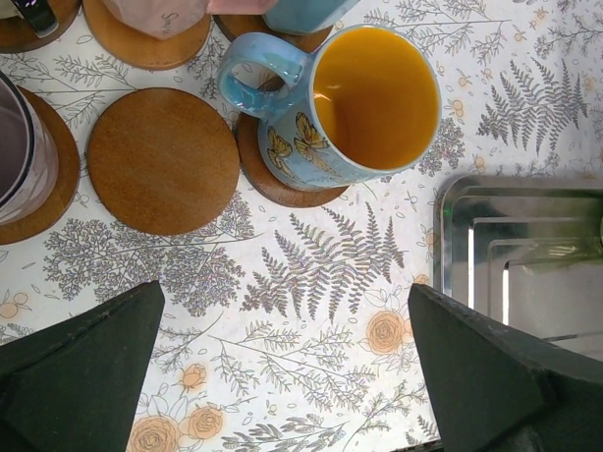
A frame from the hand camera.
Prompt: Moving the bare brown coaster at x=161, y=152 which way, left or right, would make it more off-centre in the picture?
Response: Left

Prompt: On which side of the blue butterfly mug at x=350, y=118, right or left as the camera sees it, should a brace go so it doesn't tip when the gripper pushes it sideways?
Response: Right

